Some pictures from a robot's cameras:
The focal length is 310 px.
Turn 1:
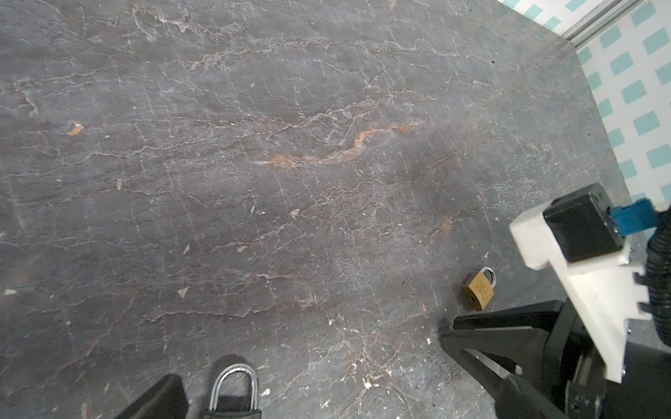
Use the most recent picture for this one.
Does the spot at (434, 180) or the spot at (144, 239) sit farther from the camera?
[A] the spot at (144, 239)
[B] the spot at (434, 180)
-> B
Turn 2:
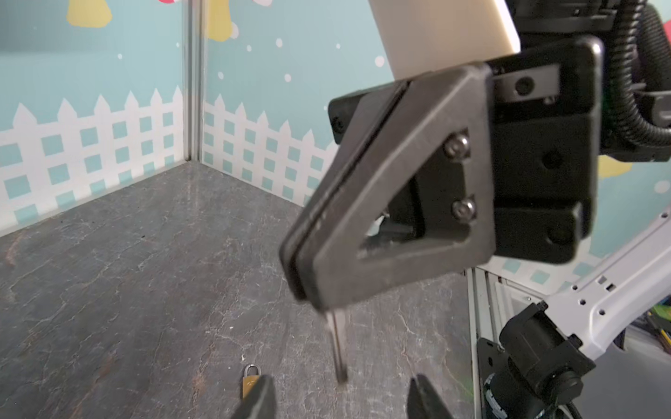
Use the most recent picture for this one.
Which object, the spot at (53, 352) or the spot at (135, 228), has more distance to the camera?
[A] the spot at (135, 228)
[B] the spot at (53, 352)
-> A
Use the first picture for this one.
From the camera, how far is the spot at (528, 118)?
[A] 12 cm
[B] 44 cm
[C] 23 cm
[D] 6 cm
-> B
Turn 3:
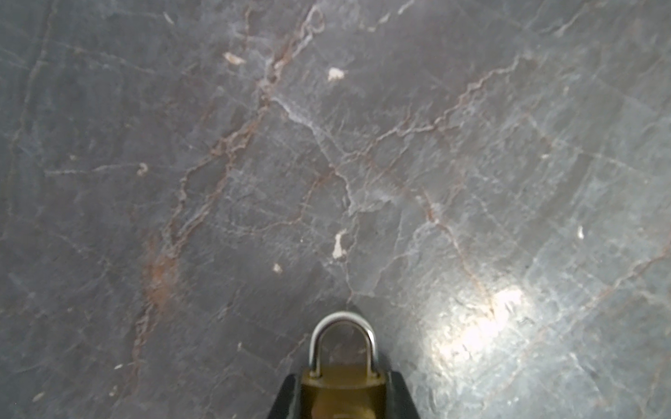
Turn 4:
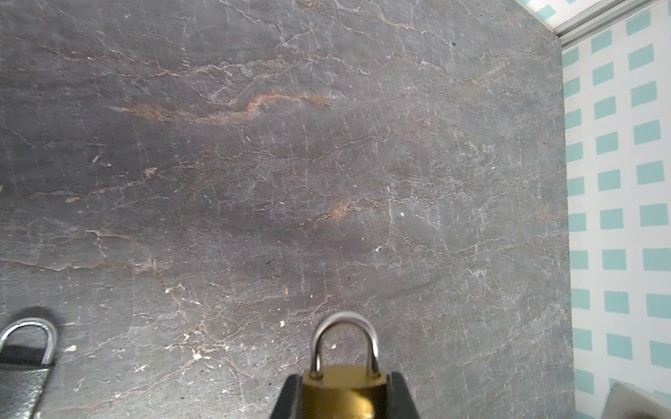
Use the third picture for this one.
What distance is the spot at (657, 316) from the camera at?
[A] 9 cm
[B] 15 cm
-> A
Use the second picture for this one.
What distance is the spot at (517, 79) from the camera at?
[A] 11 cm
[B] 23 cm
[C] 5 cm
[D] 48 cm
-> A
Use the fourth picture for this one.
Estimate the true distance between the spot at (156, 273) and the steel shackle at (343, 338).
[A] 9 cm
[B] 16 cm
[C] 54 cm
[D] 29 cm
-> B
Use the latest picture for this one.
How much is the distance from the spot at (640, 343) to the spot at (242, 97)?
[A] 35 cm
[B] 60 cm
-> B
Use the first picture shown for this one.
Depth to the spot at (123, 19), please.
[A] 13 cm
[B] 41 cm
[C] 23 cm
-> C
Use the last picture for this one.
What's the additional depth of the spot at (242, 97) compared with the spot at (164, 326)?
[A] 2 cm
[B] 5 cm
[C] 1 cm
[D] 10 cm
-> B
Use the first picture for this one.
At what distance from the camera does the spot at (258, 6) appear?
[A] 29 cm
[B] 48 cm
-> A
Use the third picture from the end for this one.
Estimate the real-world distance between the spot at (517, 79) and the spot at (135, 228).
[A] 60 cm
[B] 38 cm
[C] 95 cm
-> A
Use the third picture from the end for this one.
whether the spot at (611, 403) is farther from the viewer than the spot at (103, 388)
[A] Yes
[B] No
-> A
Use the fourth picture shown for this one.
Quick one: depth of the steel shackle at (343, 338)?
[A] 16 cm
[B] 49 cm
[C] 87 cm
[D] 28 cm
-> D
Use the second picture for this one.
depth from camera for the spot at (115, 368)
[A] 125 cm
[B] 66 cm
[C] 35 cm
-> C
